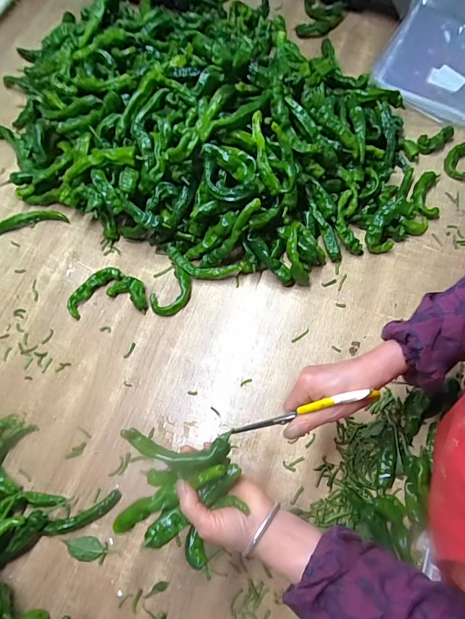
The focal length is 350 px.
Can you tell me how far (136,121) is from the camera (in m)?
0.699

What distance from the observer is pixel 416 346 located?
0.337m

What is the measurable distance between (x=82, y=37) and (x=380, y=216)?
2.140 feet

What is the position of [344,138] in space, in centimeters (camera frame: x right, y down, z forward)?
(19.6, -27.8, 64.0)

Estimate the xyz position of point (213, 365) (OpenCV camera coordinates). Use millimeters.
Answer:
(-27, 99, 571)

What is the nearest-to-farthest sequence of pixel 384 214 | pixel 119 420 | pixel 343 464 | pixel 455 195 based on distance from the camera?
1. pixel 343 464
2. pixel 119 420
3. pixel 384 214
4. pixel 455 195

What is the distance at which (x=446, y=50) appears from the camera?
0.832 meters

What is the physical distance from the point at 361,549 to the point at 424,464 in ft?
0.594

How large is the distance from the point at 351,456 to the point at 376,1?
1051 millimetres

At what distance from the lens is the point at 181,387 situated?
22.08 inches

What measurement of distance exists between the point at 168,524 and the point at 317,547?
0.508 ft

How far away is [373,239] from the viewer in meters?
0.620

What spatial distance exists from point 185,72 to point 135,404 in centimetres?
59.4

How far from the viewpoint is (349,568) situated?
11.22 inches

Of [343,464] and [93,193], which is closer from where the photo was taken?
[343,464]

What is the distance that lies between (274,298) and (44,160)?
51.8cm

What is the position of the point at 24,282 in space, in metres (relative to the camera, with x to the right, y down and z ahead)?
(-0.360, -0.034, 0.691)

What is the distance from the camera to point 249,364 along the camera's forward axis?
0.563 meters

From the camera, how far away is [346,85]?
814mm

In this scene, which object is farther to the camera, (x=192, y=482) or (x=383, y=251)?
(x=383, y=251)

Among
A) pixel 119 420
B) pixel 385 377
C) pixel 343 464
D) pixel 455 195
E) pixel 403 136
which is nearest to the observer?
pixel 385 377

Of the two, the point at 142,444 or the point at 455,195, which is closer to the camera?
the point at 142,444

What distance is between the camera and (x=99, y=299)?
0.656 metres
